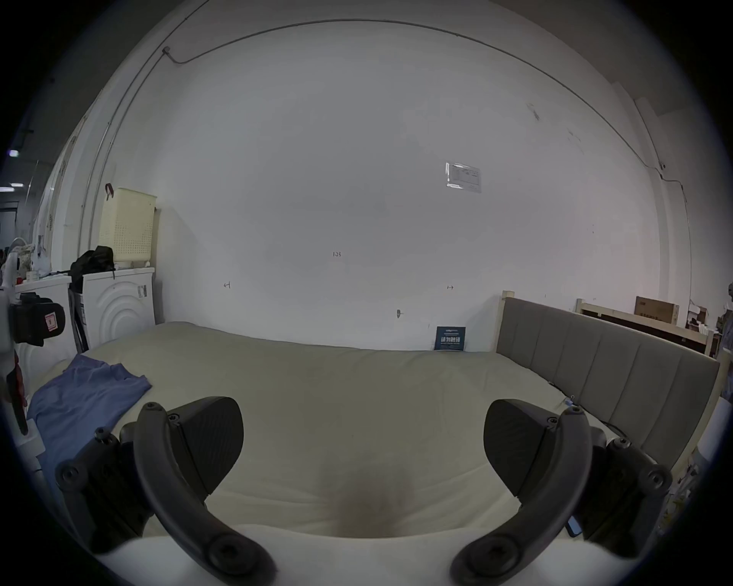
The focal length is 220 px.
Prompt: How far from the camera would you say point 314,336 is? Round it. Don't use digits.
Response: One hundred eleven centimetres.

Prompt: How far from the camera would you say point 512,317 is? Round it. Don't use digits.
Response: Ninety-four centimetres.

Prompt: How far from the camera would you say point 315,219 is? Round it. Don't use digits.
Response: One hundred five centimetres.

